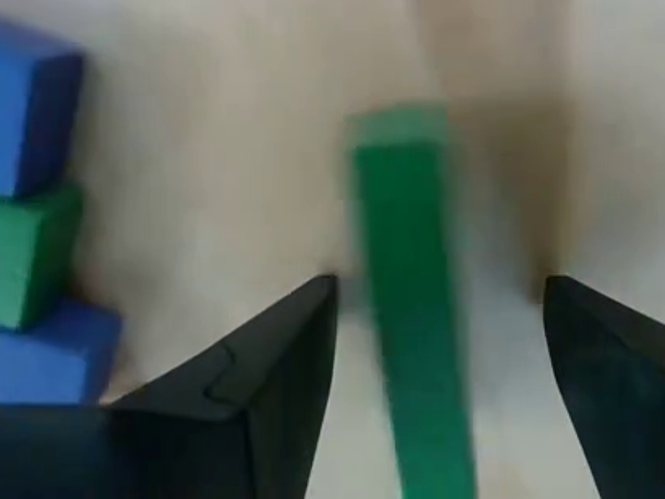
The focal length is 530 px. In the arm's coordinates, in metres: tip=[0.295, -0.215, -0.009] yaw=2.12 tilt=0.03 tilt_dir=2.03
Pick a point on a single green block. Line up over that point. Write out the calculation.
Single green block: pixel (404, 239)
Going straight down, the gripper lands at: (447, 302)
Error right in the image: about -0.010 m
Error up in the image: about 0.019 m
Image right, in the arm's axes = (cos(yaw), sin(yaw)) = (cos(2.12), sin(2.12)) = (-0.522, 0.853)
Image up, in the arm's axes = (-sin(yaw), cos(yaw)) = (-0.853, -0.522)
Move = error right * image right + error up * image up = -0.010 * (-0.522, 0.853) + 0.019 * (-0.853, -0.522) = (-0.011, -0.018) m
Target = tip + move = (0.295, -0.215) + (-0.011, -0.018) = (0.284, -0.233) m
Distance to move = sqrt((-0.011)^2 + (-0.018)^2) = 0.021 m
Lined up already (within 0.02 m)? 0.021 >= 0.02, so no
